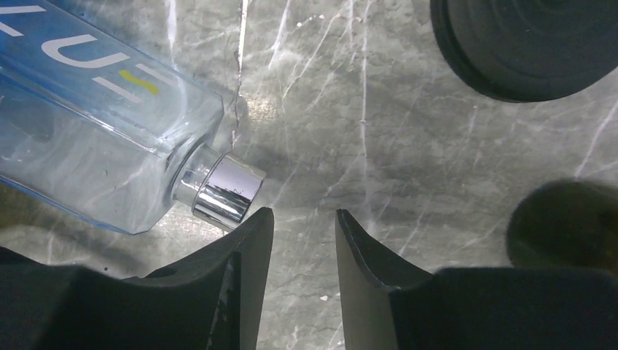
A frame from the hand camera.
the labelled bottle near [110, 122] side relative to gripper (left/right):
left
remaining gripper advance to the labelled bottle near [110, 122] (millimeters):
12
